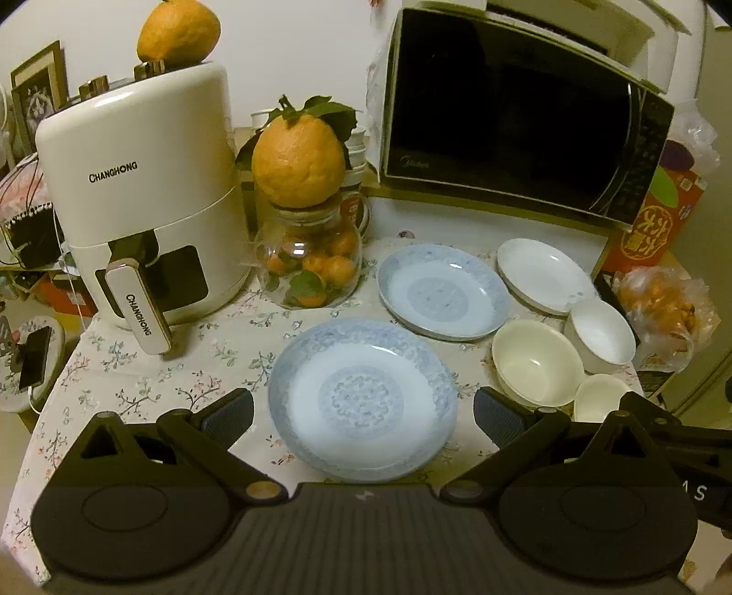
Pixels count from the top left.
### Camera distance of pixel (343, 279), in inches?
It's 16.1 in away.

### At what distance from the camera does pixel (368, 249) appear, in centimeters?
Maybe 49.9 cm.

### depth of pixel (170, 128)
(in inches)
Roughly 9.3 in.

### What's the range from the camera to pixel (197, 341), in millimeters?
Close to 357 mm.

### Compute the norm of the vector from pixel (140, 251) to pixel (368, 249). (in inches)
About 12.6 in.

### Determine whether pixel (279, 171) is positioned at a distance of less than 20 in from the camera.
Yes

